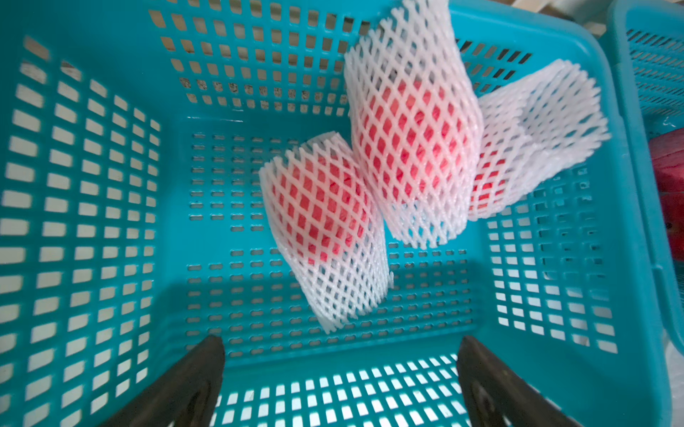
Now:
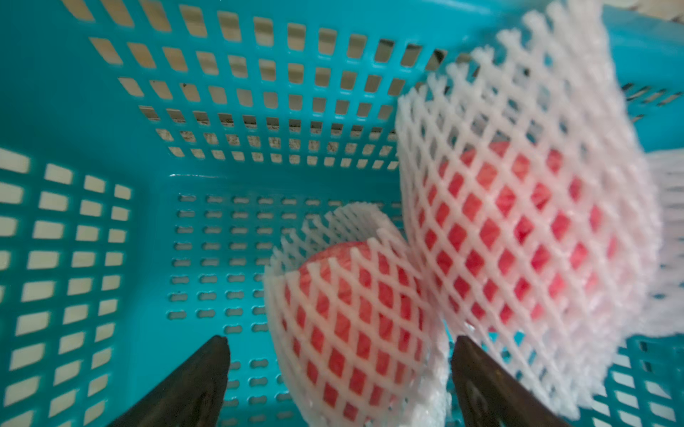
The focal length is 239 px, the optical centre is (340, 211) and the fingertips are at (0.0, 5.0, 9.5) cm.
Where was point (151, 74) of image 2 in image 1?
[182, 34]
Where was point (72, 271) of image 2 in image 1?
[131, 169]
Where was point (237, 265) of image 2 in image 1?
[238, 185]
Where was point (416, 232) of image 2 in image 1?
[359, 149]
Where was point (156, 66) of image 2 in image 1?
[186, 29]
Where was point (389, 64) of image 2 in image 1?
[335, 30]
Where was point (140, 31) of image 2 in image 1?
[180, 6]
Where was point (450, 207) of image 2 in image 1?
[376, 127]
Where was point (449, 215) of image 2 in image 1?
[376, 132]
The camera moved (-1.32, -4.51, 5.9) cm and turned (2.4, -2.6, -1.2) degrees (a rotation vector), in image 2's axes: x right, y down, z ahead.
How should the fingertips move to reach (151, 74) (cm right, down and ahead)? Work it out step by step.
In image 1: (182, 34)
Lens distortion: small
Corrected for the turn = (182, 34) rotated by (-2.4, 2.6, 1.2) degrees = (205, 51)
Shift in x = 205 - 151 = 54 px
Pixels from centre = 205 - 340 = -135 px
Depth = (focal length * move right - pixels from centre * move ahead) / shift = (239 * (-1.32) - (-135) * 5.9) / 54 = (-315.48 - (-796.5)) / 54 = 481.02 / 54 = 8.9 cm
Right of the camera ~ -7.1 cm
Down from the camera ~ -4.8 cm
Offset = (right, down, depth) - fingertips = (-7.1, -4.8, 8.9) - (0.0, 5.0, 9.5) = (-7.1, -9.8, -0.6) cm
Is that point where the fingertips would close? no
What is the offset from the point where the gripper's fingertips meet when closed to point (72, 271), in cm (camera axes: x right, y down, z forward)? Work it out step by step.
In image 1: (131, 169)
Lens distortion: small
Corrected for the turn = (131, 169) rotated by (-2.4, 2.6, 1.2) degrees = (151, 177)
Shift in y = 177 - 271 = -94 px
Pixels from centre = 177 - 211 = -34 px
Depth = (focal length * move down - pixels from centre * move ahead) / shift = (239 * (-4.51) - (-34) * 5.9) / (-94) = (-1077.89 - (-200.6)) / (-94) = -877.29 / (-94) = 9.3 cm
Right of the camera = (x - centre x) * depth / focal length = (72 - 340) * 9.3 / 239 = -10.4 cm
Down from the camera = (y - centre y) * depth / focal length = (271 - 211) * 9.3 / 239 = 2.3 cm
Offset = (right, down, depth) - fingertips = (-10.4, 2.3, 9.3) - (0.0, 5.0, 9.5) = (-10.4, -2.7, -0.2) cm
Is that point where the fingertips would close? no
